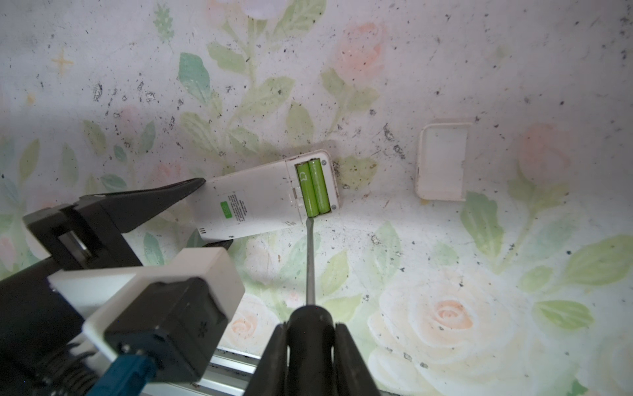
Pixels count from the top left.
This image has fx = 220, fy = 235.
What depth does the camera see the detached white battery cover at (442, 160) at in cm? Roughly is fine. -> 18 cm
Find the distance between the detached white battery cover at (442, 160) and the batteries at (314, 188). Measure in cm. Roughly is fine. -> 11 cm
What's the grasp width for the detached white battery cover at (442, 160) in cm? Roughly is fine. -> 4 cm
